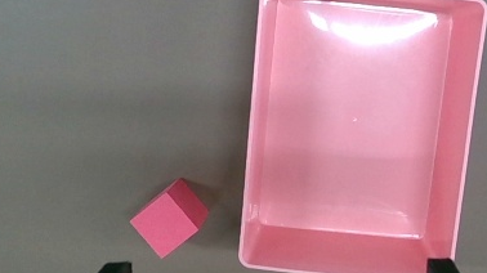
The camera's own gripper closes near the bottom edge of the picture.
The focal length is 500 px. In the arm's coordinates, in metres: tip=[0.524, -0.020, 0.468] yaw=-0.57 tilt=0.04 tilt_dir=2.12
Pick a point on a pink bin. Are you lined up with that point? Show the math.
Pink bin: pixel (465, 125)
Where the gripper would land: (313, 97)
Offset right in the picture ≈ 0.167 m
Offset up in the picture ≈ -0.023 m
Picture right, in the arm's axes = (cos(yaw), sin(yaw)) = (cos(-0.57), sin(-0.57)) = (0.842, -0.540)
Picture up, in the arm's axes = (-sin(yaw), cos(yaw)) = (0.540, 0.842)
Move = offset right · picture right + offset up · picture up = 0.167 · (0.842, -0.540) + (-0.023) · (0.540, 0.842) = (0.128, -0.110) m
Target = tip + move = (0.524, -0.020) + (0.128, -0.110) = (0.652, -0.130) m
Distance to move = √(0.128² + (-0.110)²) = 0.169 m
Lined up (within 0.02 m)? 0.169 ≥ 0.02, so no
